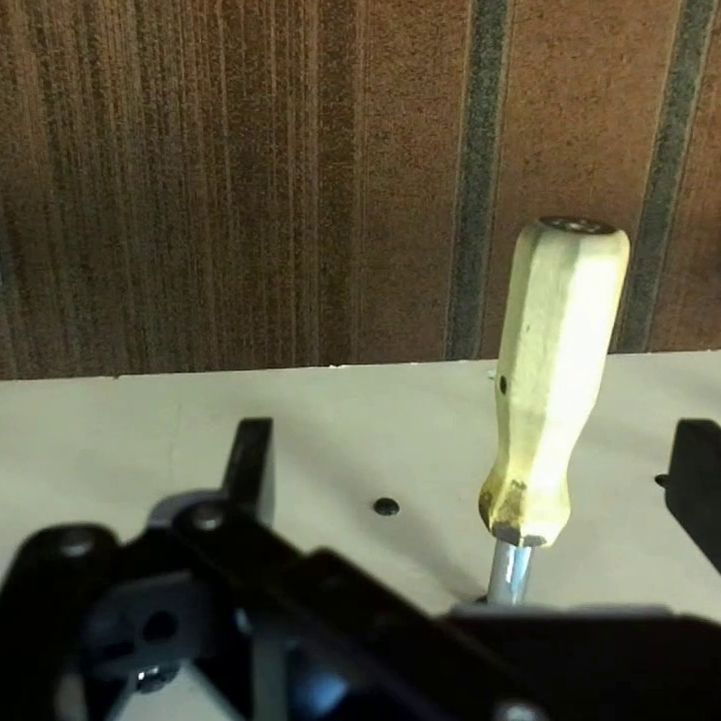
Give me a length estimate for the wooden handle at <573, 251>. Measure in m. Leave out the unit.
0.116

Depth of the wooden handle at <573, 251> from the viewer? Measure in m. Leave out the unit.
0.228

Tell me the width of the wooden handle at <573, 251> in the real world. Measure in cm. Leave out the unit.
3.4

